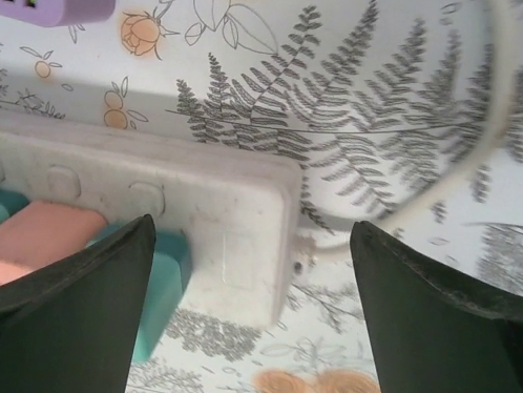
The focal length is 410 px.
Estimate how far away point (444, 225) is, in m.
0.176
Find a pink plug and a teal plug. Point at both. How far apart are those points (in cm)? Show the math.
Pink plug: pixel (35, 234), depth ≈ 16.8 cm
Teal plug: pixel (162, 288), depth ≈ 15.7 cm
Gap across the image ≈ 5.8 cm
Depth gap = 16.8 - 15.7 = 1.1 cm
Straight-line distance = √(gap across the image² + depth gap²) = √(5.8² + 1.1²) = 5.9 cm
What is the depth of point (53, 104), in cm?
20.6
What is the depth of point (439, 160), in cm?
16.5
